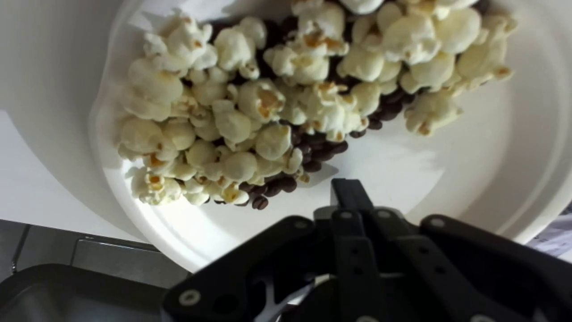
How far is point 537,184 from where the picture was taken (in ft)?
0.508

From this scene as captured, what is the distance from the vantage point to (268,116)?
0.393 feet

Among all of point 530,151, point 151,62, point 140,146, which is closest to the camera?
point 151,62

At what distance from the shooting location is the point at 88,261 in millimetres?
1513

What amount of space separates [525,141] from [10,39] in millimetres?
220

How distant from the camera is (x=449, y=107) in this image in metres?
0.126

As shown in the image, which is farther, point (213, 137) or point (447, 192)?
point (447, 192)

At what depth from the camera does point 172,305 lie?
82 mm

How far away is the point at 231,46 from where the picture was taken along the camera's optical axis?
11.2 centimetres

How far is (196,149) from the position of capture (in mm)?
145

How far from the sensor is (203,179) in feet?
0.525

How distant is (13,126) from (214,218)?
109 millimetres

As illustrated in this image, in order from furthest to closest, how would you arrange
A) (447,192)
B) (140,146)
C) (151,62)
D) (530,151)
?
(447,192) > (530,151) > (140,146) > (151,62)

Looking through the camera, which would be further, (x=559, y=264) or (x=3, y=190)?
(x=3, y=190)

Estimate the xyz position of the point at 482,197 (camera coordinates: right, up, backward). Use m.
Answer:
(0.104, -0.019, -0.176)

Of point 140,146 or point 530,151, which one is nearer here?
point 140,146

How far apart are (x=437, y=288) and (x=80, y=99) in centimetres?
15.7

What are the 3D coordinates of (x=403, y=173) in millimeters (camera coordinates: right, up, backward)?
(60, -6, -171)

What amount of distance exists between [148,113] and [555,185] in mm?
177

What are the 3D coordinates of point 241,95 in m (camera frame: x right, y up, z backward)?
(-0.017, 0.025, -0.122)

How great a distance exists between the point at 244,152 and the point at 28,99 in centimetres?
10.1

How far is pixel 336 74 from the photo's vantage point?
0.128 metres

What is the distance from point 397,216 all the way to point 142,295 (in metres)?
0.912
